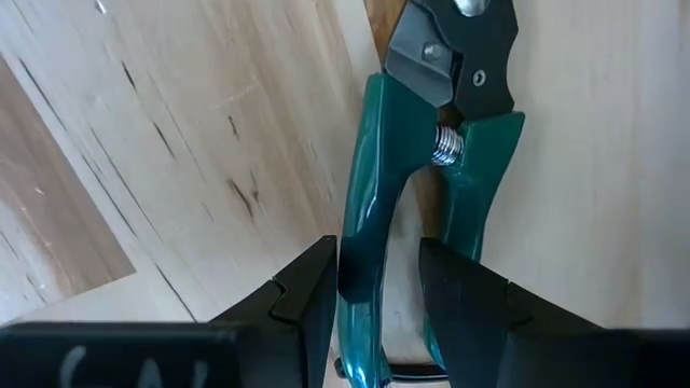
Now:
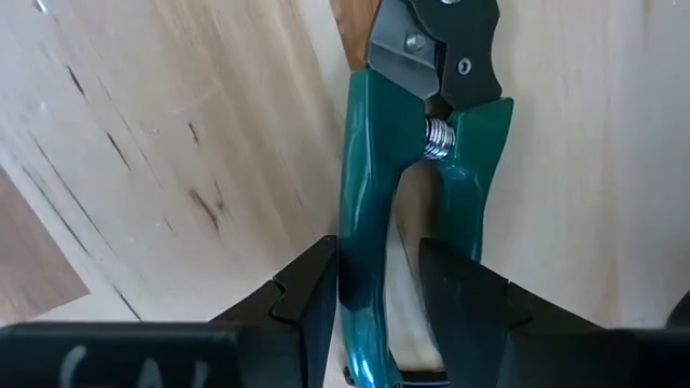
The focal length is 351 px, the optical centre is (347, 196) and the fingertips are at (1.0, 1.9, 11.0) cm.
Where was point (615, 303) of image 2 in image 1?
[635, 303]
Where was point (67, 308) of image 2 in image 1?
[115, 285]
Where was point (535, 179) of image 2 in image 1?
[550, 181]
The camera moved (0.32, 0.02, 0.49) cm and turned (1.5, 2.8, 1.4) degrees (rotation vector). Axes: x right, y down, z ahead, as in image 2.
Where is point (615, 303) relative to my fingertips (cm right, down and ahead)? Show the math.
In image 1: (635, 303)
Lens distortion: small
With the camera's turn undone = (635, 303) rotated by (-1.5, -2.8, -1.4) degrees = (612, 302)
Shift in x = 612 − 615 = -3 px, too small to triangulate
Estimated depth ≈ 15.6 cm
Right of the camera ≈ 12.1 cm
Down from the camera ≈ 4.8 cm
From the fingertips = (right, down, depth) − fingertips = (12.1, 4.8, 15.6) − (1.0, 1.9, 11.0) = (11.1, 2.9, 4.6) cm
Between the fingers? no
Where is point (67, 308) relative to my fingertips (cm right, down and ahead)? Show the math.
In image 1: (115, 285)
Lens distortion: small
With the camera's turn undone = (115, 285) rotated by (-1.5, -2.8, -1.4) degrees = (90, 304)
Shift in x = 90 − 67 = 23 px
Pixels from centre = 90 − 347 = -257 px
Depth = (focal length × move right − pixels from centre × move ahead) / shift = (351 × 0.32 − (-257) × 0.49) / 23 = (112.32 − (-125.93)) / 23 = 238.25 / 23 = 10.4 cm
Right of the camera = (x − centre x) × depth / focal length = (67 − 347) × 10.4 / 351 = -8.3 cm
Down from the camera = (y − centre y) × depth / focal length = (308 − 196) × 10.4 / 351 = 3.3 cm
From the fingertips = (right, down, depth) − fingertips = (-8.3, 3.3, 10.4) − (1.0, 1.9, 11.0) = (-9.3, 1.4, -0.6) cm
Between the fingers? no
